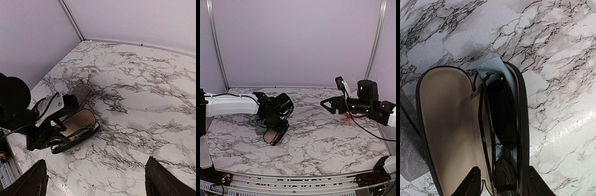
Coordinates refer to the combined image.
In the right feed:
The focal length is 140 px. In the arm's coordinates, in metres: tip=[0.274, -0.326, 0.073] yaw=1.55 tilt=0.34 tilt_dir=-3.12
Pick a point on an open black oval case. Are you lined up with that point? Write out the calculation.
Open black oval case: at (450, 123)
Where the gripper would land: (503, 155)
Offset right in the image ≈ -0.049 m
Offset up in the image ≈ 0.031 m
Image right, in the arm's axes = (cos(yaw), sin(yaw)) = (cos(1.55), sin(1.55)) = (0.021, 1.000)
Image up, in the arm's axes = (-sin(yaw), cos(yaw)) = (-1.000, 0.021)
Move = offset right × image right + offset up × image up = -0.049 × (0.021, 1.000) + 0.031 × (-1.000, 0.021) = (-0.032, -0.048) m
New position = tip + move = (0.274, -0.326) + (-0.032, -0.048) = (0.242, -0.374) m
Distance to move = √((-0.032)² + (-0.048)²) = 0.058 m
Lined up (within 0.02 m)? 0.058 ≥ 0.02, so no
